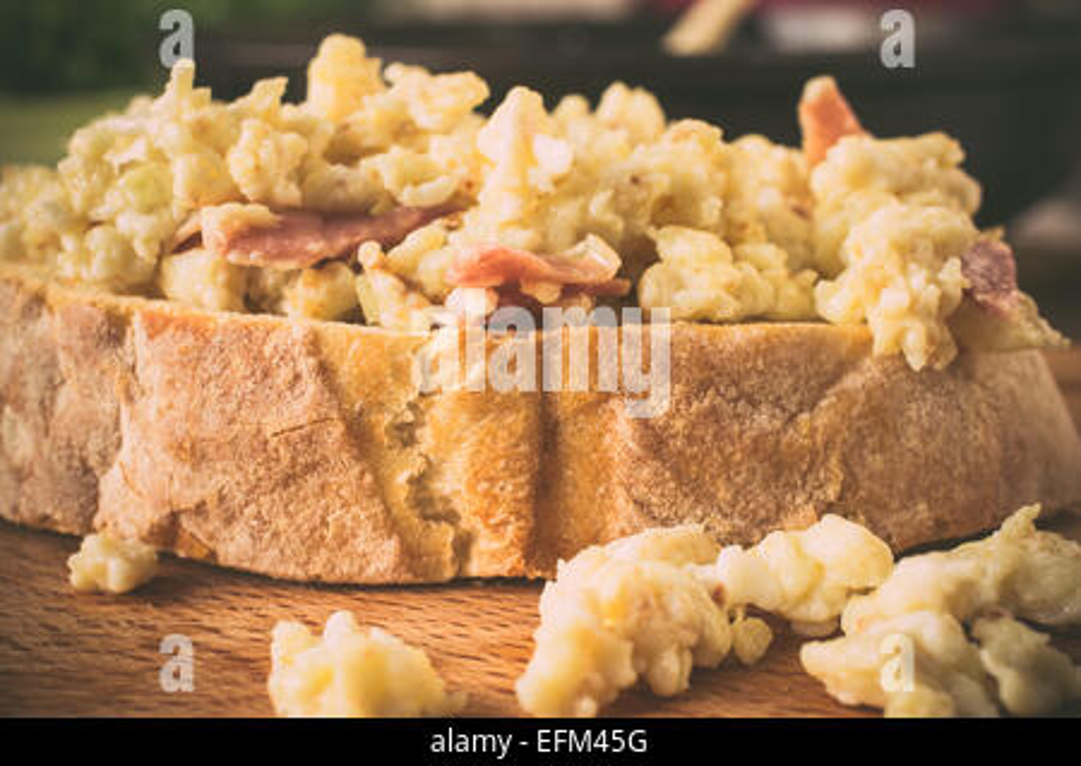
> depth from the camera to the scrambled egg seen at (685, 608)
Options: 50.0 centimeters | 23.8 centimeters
23.8 centimeters
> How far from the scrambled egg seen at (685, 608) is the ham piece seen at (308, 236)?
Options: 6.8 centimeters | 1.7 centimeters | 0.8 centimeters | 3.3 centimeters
6.8 centimeters
